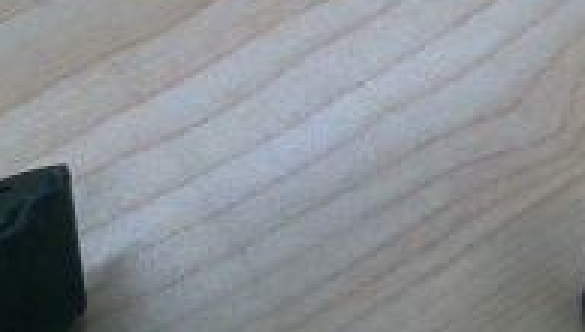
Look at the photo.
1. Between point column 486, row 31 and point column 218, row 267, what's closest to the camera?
Point column 218, row 267.
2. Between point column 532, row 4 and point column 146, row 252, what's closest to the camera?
Point column 146, row 252.
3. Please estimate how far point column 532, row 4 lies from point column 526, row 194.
1.7 inches.
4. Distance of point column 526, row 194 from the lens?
4.5 inches.
